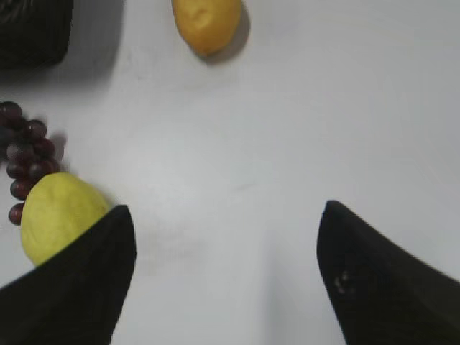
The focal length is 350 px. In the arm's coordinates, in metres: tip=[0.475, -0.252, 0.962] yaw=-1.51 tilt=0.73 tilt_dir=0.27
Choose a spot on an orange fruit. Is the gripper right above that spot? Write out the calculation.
Orange fruit: at (206, 24)
Spot straight below the gripper: (261, 248)
Offset right in the picture ≈ -0.039 m
Offset up in the picture ≈ 0.188 m
Picture right, in the arm's axes = (cos(yaw), sin(yaw)) = (cos(-1.51), sin(-1.51)) = (0.061, -0.998)
Picture up, in the arm's axes = (-sin(yaw), cos(yaw)) = (0.998, 0.061)
Move = offset right × picture right + offset up × picture up = -0.039 × (0.061, -0.998) + 0.188 × (0.998, 0.061) = (0.185, 0.050) m
New position = tip + move = (0.475, -0.252) + (0.185, 0.050) = (0.660, -0.202) m
Distance to move = √(0.185² + 0.050²) = 0.192 m
Lined up (within 0.02 m)? 0.192 ≥ 0.02, so no
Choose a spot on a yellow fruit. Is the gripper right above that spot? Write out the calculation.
Yellow fruit: at (58, 216)
Spot straight below the gripper: (261, 248)
Offset right in the picture ≈ -0.138 m
Offset up in the picture ≈ 0.023 m
Picture right, in the arm's axes = (cos(yaw), sin(yaw)) = (cos(-1.51), sin(-1.51)) = (0.061, -0.998)
Picture up, in the arm's axes = (-sin(yaw), cos(yaw)) = (0.998, 0.061)
Move = offset right × picture right + offset up × picture up = -0.138 × (0.061, -0.998) + 0.023 × (0.998, 0.061) = (0.015, 0.139) m
New position = tip + move = (0.475, -0.252) + (0.015, 0.139) = (0.490, -0.113) m
Distance to move = √(0.015² + 0.139²) = 0.140 m
Lined up (within 0.02 m)? 0.140 ≥ 0.02, so no
